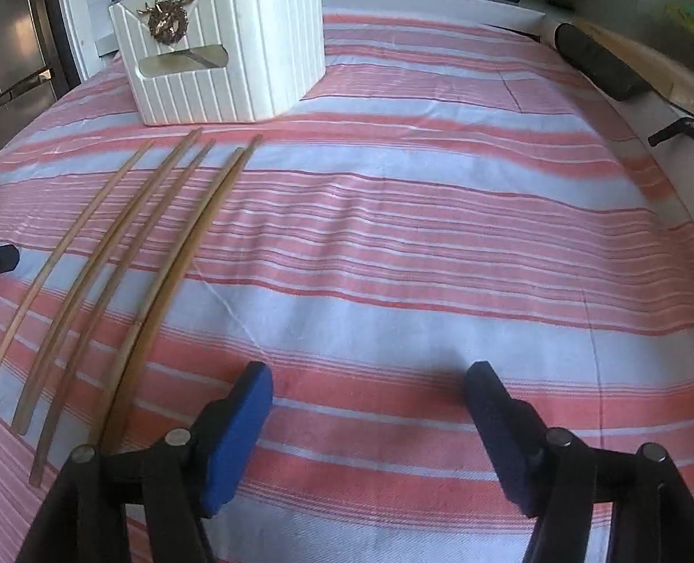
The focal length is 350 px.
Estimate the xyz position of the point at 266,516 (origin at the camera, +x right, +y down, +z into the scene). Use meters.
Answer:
(-0.027, 0.075, 0.093)

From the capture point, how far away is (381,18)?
17.98 inches

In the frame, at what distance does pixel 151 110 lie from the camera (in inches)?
9.83

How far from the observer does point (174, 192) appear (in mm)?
194

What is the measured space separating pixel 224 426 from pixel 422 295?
0.303 ft

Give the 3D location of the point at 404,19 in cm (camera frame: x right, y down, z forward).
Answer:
(8.9, -43.2, 45.7)

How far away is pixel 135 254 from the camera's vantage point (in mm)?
165

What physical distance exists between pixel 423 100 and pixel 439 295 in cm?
18.7

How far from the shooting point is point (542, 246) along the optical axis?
15.3 cm

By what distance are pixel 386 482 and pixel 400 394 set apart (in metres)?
0.032

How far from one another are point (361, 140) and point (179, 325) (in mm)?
156

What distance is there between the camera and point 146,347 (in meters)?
0.132

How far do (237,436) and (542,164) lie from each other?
22.0cm

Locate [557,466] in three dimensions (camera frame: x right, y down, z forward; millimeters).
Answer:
(46, 42, 61)

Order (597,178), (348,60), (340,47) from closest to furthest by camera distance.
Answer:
(597,178) < (348,60) < (340,47)

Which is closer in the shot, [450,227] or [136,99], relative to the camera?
[450,227]

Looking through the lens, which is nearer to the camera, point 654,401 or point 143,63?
point 654,401

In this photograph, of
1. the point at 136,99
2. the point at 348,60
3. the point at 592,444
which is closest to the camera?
the point at 592,444

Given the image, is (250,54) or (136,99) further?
(136,99)

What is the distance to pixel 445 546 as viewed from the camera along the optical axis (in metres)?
0.084

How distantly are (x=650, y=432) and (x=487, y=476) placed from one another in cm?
7.5

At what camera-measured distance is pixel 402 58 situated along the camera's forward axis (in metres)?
0.320

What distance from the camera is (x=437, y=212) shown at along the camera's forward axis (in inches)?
6.73
